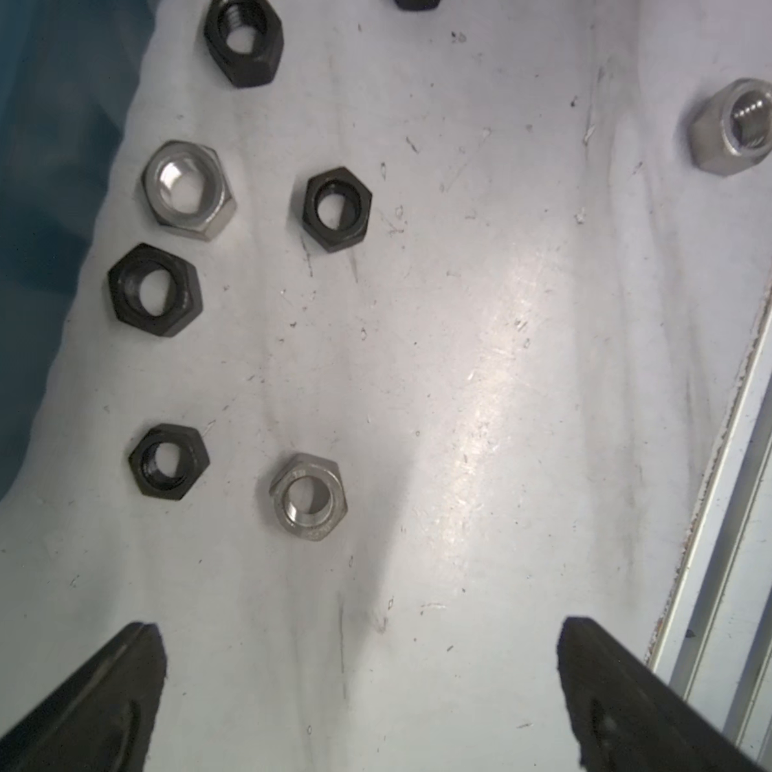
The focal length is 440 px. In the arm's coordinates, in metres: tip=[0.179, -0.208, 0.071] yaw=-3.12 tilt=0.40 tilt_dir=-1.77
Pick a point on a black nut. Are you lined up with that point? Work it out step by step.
Black nut: at (143, 260)
Spot straight below the gripper: (328, 536)
Gap right in the picture ≈ -0.054 m
Gap up in the picture ≈ 0.083 m
Picture right, in the arm's axes = (cos(yaw), sin(yaw)) = (cos(-3.12), sin(-3.12)) = (-1.000, -0.022)
Picture up, in the arm's axes = (-sin(yaw), cos(yaw)) = (0.022, -1.000)
Move = gap right × picture right + gap up × picture up = -0.054 × (-1.000, -0.022) + 0.083 × (0.022, -1.000) = (0.056, -0.082) m
New position = tip + move = (0.179, -0.208) + (0.056, -0.082) = (0.235, -0.290) m
Length of the move = √(0.056² + (-0.082)²) = 0.099 m
Lined up (within 0.02 m)? 0.099 ≥ 0.02, so no
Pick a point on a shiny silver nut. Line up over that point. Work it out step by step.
Shiny silver nut: at (307, 489)
Spot straight below the gripper: (328, 536)
Gap right in the picture ≈ -0.007 m
Gap up in the picture ≈ 0.013 m
Picture right, in the arm's axes = (cos(yaw), sin(yaw)) = (cos(-3.12), sin(-3.12)) = (-1.000, -0.022)
Picture up, in the arm's axes = (-sin(yaw), cos(yaw)) = (0.022, -1.000)
Move = gap right × picture right + gap up × picture up = -0.007 × (-1.000, -0.022) + 0.013 × (0.022, -1.000) = (0.007, -0.013) m
New position = tip + move = (0.179, -0.208) + (0.007, -0.013) = (0.186, -0.221) m
Length of the move = √(0.007² + (-0.013)²) = 0.015 m
Already lined up (within 0.02 m)? 0.015 < 0.02, so yes
